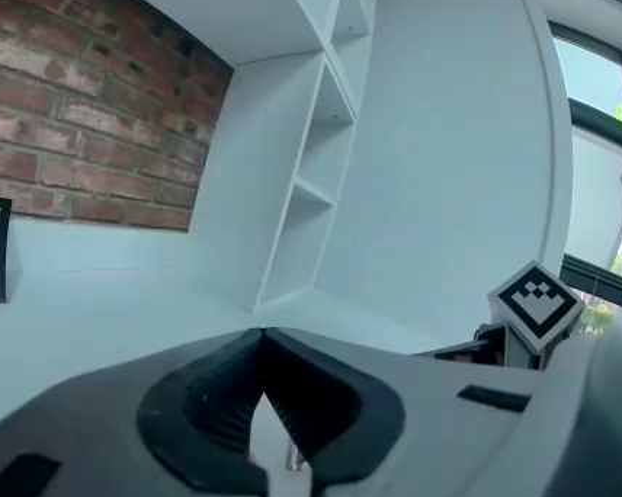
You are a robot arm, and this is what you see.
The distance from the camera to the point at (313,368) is 8 cm.
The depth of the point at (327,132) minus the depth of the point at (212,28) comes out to 33 cm.
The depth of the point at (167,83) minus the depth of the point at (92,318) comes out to 15 cm.
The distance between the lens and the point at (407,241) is 59 cm.
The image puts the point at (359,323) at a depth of 51 cm.
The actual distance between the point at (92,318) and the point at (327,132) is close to 68 cm.
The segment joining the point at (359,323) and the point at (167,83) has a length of 70 cm.
